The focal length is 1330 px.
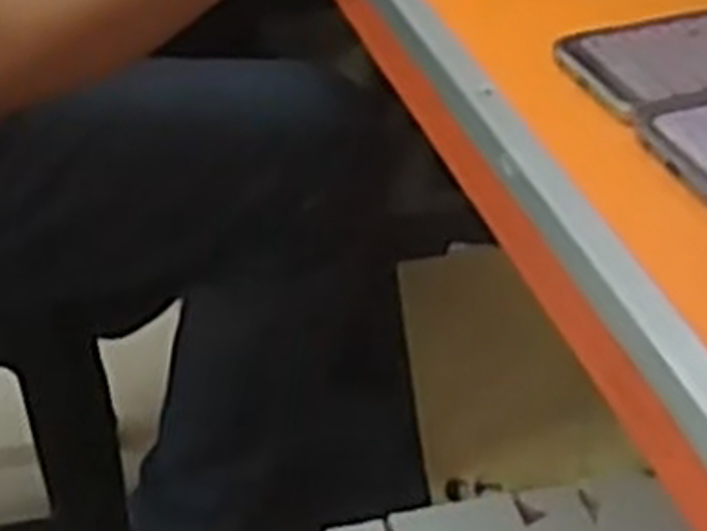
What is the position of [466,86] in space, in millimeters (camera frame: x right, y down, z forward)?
(57, -90, 669)

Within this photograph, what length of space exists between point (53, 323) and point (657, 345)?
758 mm

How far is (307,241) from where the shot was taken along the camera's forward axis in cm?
105.9

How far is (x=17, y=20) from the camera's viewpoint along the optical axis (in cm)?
83.5

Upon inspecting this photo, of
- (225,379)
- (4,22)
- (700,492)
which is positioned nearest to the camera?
(700,492)

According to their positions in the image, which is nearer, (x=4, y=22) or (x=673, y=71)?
(x=673, y=71)

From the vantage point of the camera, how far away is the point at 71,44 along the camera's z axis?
0.848 metres

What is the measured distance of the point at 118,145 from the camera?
3.153 ft

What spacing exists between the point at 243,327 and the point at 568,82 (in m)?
0.489

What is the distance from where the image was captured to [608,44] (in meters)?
0.682

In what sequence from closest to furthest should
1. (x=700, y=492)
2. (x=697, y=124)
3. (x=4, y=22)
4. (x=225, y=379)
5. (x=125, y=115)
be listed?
(x=700, y=492) < (x=697, y=124) < (x=4, y=22) < (x=125, y=115) < (x=225, y=379)

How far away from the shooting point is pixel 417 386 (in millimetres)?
1228

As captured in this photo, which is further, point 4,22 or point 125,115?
point 125,115

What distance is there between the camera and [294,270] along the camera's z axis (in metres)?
1.069

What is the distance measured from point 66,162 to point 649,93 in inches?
19.03

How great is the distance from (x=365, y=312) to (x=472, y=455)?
17.6 centimetres

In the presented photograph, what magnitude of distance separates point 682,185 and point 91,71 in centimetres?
42.9

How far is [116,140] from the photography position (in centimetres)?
95.7

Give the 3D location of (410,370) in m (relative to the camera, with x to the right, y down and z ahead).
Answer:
(0.053, 0.097, 1.227)

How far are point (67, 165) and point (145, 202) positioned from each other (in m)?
0.065

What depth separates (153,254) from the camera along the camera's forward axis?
3.452ft

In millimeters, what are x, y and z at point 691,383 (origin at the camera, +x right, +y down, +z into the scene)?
(124, 43, 486)

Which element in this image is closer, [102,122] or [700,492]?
[700,492]
